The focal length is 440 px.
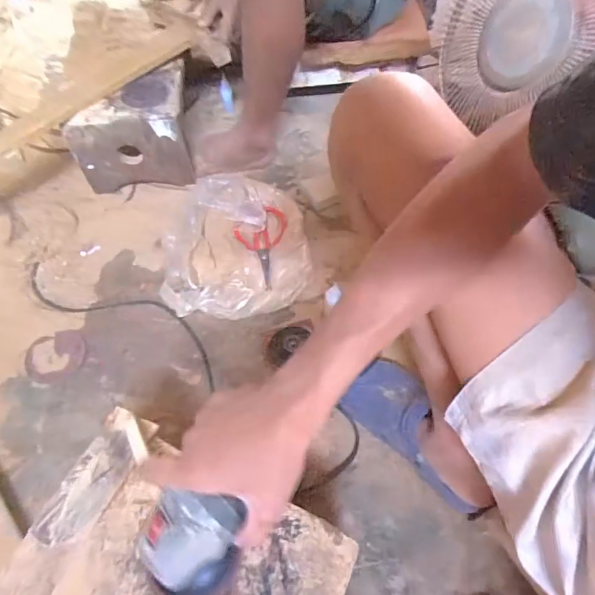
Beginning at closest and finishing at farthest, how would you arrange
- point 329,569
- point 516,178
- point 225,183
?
point 516,178
point 329,569
point 225,183

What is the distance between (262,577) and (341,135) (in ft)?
1.56

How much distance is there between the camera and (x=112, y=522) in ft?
1.56

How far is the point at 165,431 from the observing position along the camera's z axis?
2.258 feet

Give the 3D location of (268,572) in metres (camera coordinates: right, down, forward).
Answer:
(-0.030, 0.286, 0.456)

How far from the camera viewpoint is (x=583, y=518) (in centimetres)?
34.5

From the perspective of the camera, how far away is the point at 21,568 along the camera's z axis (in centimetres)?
44.4

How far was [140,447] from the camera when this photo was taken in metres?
0.50

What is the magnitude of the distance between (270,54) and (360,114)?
1.805 ft

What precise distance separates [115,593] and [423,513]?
0.41m

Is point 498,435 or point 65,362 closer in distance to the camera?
point 498,435

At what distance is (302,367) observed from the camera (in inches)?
13.47

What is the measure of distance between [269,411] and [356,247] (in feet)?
1.91

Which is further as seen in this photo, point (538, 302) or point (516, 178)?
point (538, 302)

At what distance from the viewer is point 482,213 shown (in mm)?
330

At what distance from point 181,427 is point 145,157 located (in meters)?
0.54

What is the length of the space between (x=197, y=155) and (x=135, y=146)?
0.13 meters

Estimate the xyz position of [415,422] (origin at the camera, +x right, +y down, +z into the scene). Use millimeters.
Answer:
(165, 174, 613)

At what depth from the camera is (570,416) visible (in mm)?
360

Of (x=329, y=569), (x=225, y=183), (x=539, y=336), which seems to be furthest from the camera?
(x=225, y=183)

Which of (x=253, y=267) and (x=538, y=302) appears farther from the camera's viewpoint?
(x=253, y=267)

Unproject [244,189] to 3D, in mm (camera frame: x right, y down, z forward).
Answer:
(-108, -218, 886)

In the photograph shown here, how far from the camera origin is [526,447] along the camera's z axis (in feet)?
1.26
